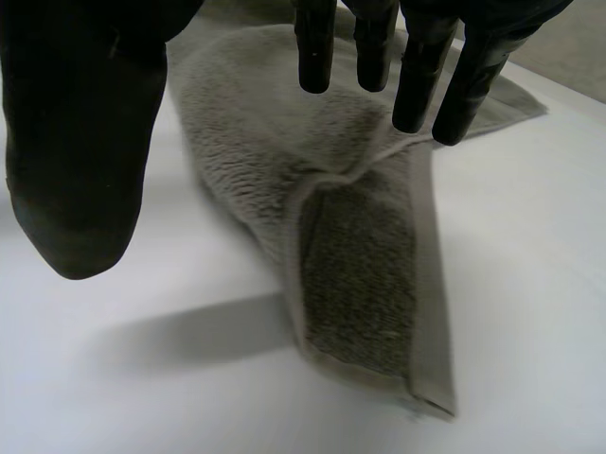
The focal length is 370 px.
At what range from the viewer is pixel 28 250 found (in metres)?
0.235

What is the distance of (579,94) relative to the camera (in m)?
0.668

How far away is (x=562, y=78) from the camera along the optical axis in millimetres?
698

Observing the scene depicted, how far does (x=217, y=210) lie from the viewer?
27.5 cm

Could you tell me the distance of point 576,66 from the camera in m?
0.675

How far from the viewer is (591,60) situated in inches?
25.75

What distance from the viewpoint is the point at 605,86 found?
2.101 ft

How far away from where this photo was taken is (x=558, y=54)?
2.294 feet

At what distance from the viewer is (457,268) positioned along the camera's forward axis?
27.7 centimetres
